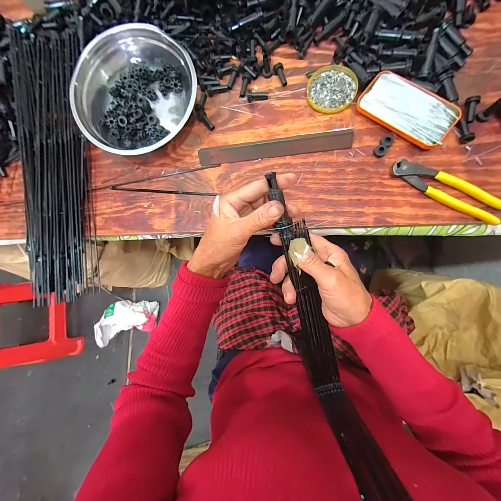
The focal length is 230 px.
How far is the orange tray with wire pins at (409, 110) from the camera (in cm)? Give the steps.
Edge pixels: (368, 86), (448, 132)
Real size ≈ 15.0 cm
Size in the image = sqrt((448 - 368)^2 + (132 - 86)^2) = 92 px
Distance = focal length * real size / size in the image = 230 * 15.0 / 92 = 37.5 cm
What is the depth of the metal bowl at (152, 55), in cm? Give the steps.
Edge pixels: (132, 22), (132, 156)
Real size ≈ 24.1 cm
Size in the image = 156 - 22 = 134 px
Distance = focal length * real size / size in the image = 230 * 24.1 / 134 = 41.4 cm
